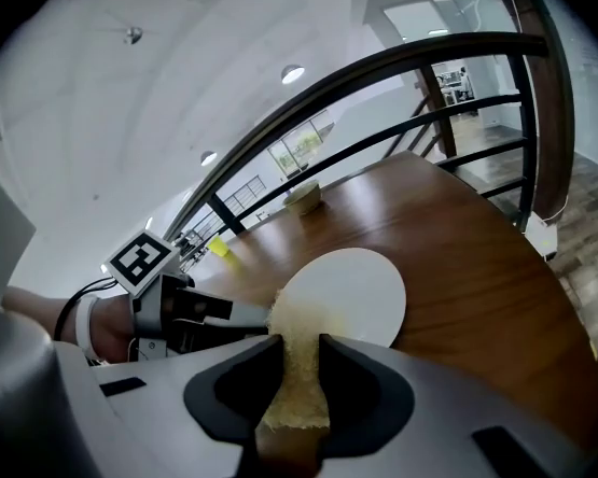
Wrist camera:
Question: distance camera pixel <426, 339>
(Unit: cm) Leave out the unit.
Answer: 9.3

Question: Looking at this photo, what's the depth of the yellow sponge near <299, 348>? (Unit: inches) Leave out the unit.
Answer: 3.8

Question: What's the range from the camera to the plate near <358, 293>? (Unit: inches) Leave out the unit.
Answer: 6.3

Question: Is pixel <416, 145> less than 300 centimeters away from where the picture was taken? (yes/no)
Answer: Yes.

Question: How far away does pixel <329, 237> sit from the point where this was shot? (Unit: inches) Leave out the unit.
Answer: 11.2

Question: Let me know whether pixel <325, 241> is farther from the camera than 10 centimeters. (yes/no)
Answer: Yes.

